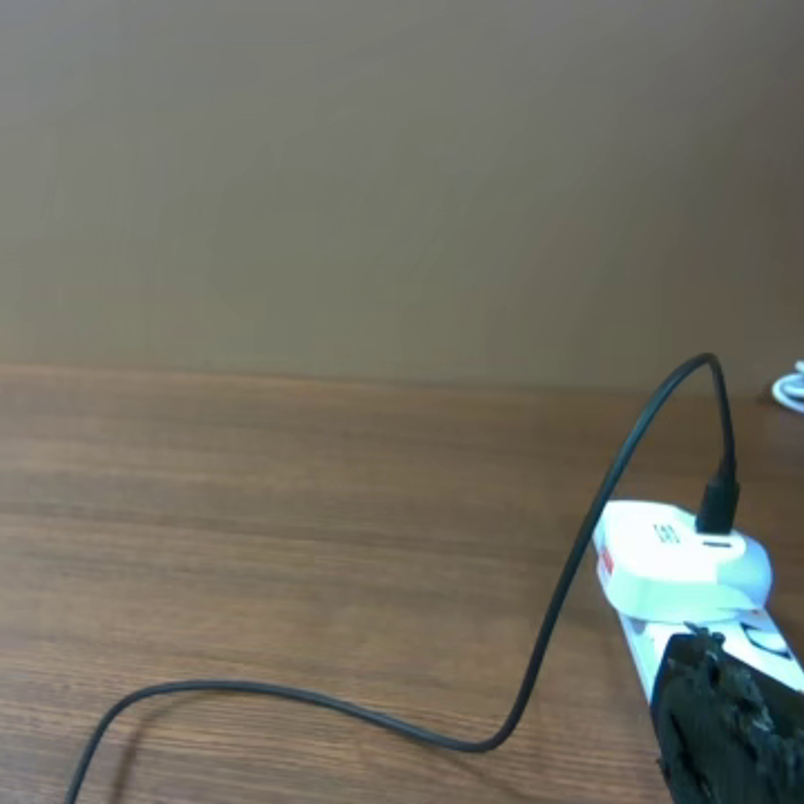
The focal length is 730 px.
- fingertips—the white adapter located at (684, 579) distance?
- 28.7cm
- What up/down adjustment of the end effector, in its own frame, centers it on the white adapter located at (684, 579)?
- down: 13.6cm
